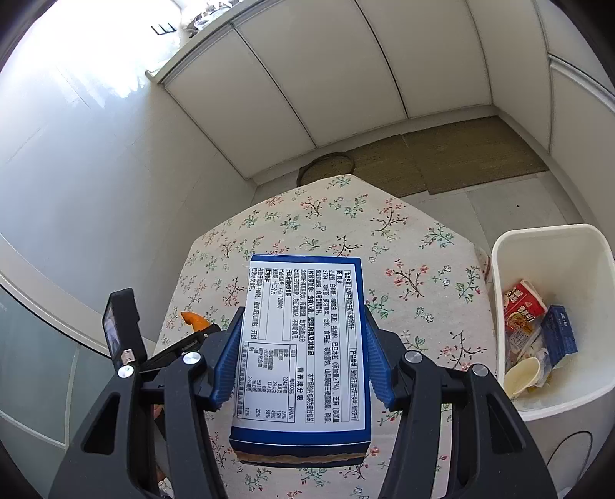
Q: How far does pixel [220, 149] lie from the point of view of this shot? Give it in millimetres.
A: 963 millimetres.
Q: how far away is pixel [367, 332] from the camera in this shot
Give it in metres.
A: 0.098 metres.
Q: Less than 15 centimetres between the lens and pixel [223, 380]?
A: Yes.
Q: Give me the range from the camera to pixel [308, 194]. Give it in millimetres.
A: 446 millimetres.
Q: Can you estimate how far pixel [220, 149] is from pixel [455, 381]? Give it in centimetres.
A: 112.7 centimetres.
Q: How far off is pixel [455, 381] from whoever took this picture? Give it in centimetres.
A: 6.2 centimetres.
